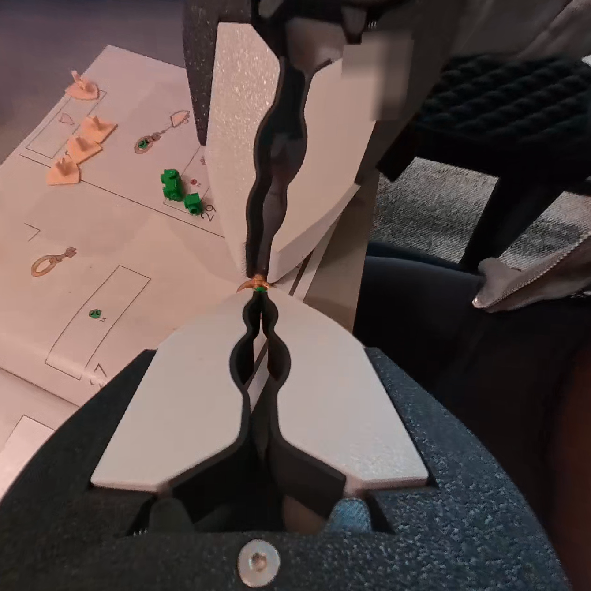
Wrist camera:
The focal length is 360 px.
distance from the spot at (232, 553) to the spot at (102, 452)? In cm, please. Round it. Just the number. 3
camera to the spot at (264, 295) distance pls
In cm, please. Round it. Just the number. 12
Tell me which of the spot at (178, 117) and the spot at (146, 274) is more distant from the lens. spot at (178, 117)
Estimate the distance between the camera and the spot at (232, 553). In cm, please. Round it. Just the number. 5
If you stretched a string from the spot at (536, 226) straight to the spot at (146, 274), how long would it be? In cm, please. Round it. Just the number. 117
Which has the larger depth value, the spot at (102, 452) or the spot at (536, 226)? spot at (536, 226)
Tell me how far it is between the spot at (264, 295) and the spot at (30, 36). In cm, please. Round it. Just the number. 25
